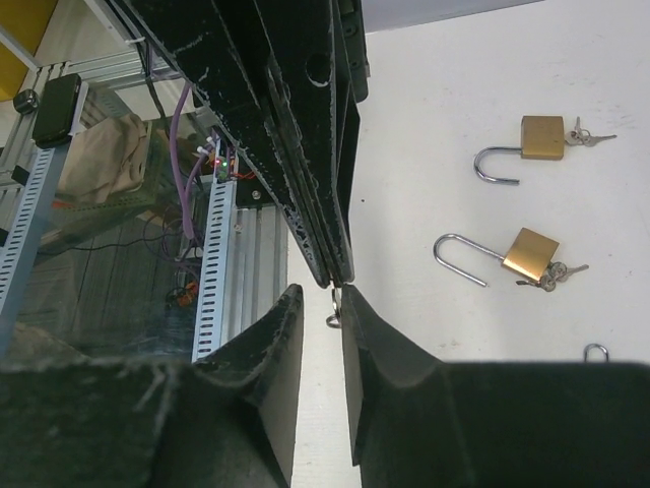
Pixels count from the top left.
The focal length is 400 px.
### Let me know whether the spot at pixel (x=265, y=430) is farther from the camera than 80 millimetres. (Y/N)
N.

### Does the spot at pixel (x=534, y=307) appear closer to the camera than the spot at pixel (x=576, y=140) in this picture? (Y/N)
Y.

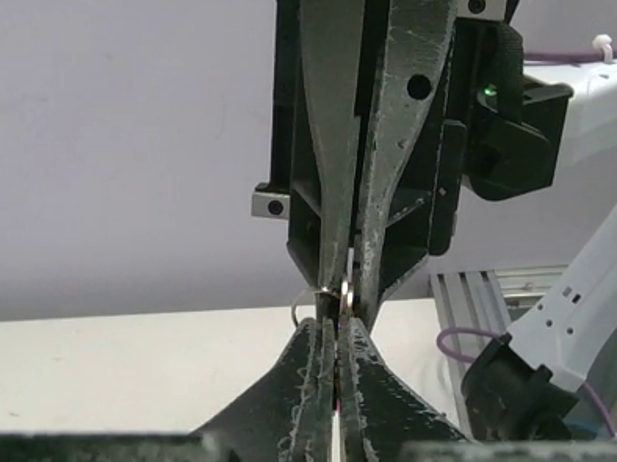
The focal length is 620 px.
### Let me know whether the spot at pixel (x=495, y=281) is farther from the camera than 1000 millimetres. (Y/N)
N.

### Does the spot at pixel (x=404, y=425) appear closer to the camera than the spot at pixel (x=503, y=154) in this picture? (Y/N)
Y.

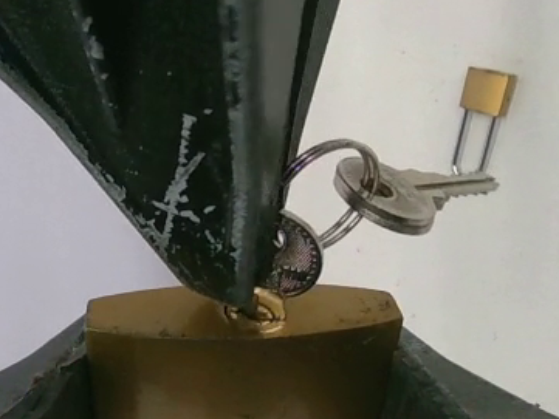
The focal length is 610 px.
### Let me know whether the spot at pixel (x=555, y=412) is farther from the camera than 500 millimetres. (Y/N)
N.

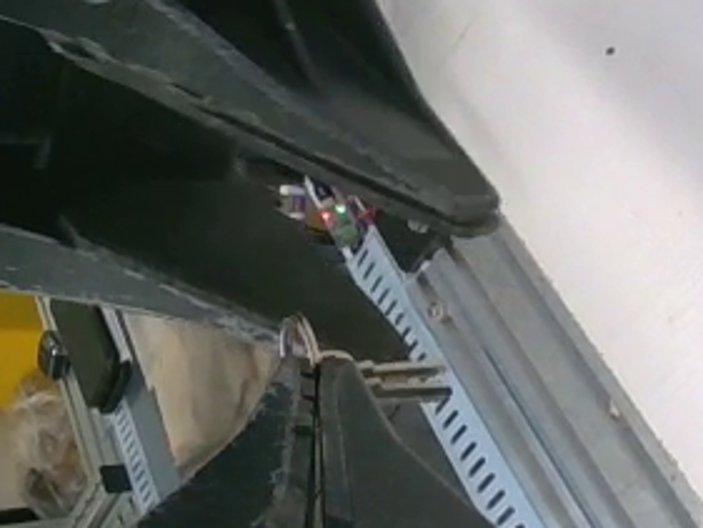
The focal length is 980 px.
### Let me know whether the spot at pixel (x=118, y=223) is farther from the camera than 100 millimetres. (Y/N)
Y.

